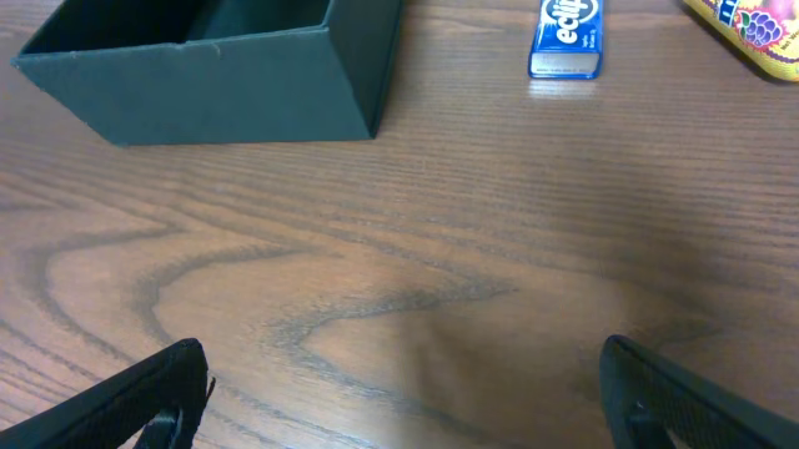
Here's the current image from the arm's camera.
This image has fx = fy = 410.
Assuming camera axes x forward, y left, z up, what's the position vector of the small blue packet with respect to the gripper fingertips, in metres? (0.129, -0.096, 0.135)
